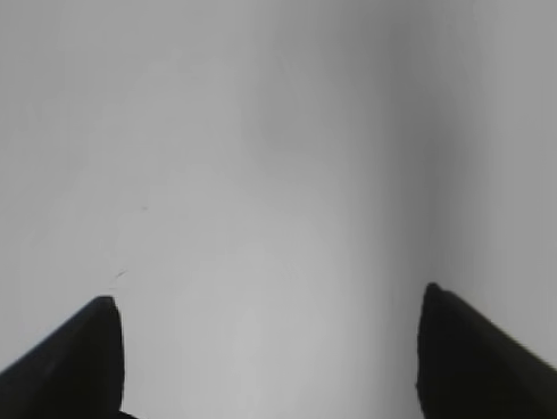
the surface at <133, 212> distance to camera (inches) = 15
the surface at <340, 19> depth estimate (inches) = 14
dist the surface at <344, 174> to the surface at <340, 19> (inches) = 4
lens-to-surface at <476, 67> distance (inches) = 14
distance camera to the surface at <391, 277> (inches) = 14
